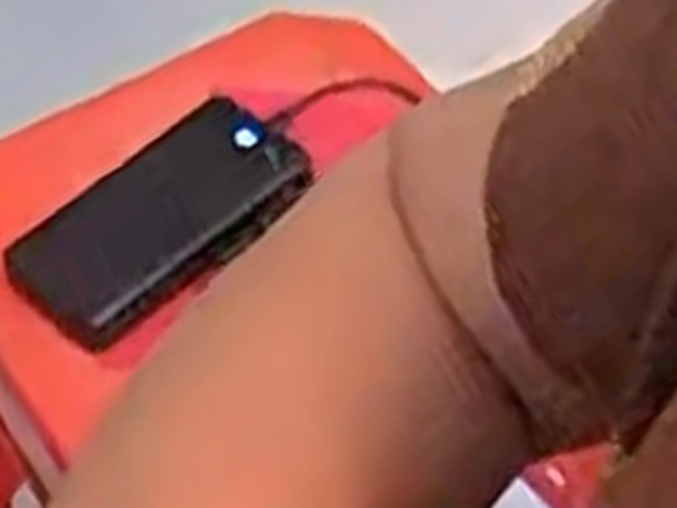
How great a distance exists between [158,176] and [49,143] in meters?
0.097

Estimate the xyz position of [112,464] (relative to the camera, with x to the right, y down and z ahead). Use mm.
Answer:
(-47, 44, 360)

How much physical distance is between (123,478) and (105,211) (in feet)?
1.757

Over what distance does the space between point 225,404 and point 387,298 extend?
4.1 centimetres

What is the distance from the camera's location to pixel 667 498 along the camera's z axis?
0.953 feet

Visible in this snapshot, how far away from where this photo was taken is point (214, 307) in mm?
399

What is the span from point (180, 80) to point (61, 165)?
0.084 metres

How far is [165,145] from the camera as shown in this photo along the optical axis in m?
0.910

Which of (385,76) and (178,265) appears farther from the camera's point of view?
(385,76)

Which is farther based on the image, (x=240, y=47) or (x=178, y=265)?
(x=240, y=47)

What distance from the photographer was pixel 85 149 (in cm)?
97.2

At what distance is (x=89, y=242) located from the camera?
86.2 cm

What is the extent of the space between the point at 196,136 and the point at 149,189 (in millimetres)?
45

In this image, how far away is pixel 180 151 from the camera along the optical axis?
91.1 centimetres

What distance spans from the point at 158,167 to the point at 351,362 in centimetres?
55.9

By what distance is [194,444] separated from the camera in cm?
35.5

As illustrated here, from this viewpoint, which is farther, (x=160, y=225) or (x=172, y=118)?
(x=172, y=118)

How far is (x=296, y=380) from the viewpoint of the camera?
1.184 ft

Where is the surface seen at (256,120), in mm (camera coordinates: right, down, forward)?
(-44, -72, 935)

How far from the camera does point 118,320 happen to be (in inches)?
33.33

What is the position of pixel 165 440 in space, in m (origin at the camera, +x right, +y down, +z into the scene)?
(-0.036, 0.039, 0.360)
